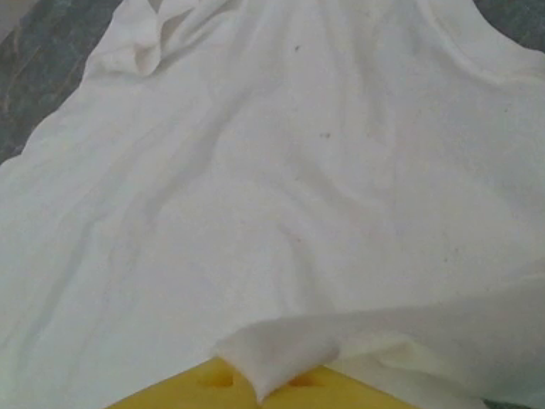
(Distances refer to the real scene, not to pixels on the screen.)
d(the spot at pixel (344, 279), the spot at pixel (75, 347)) - 0.219 m
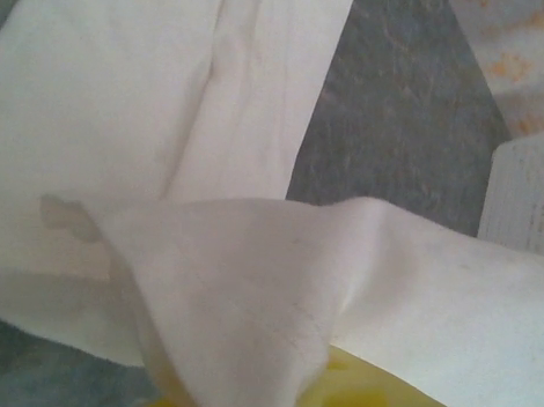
d(the spot at pixel (374, 108), the spot at pixel (317, 95)) - 0.087 m
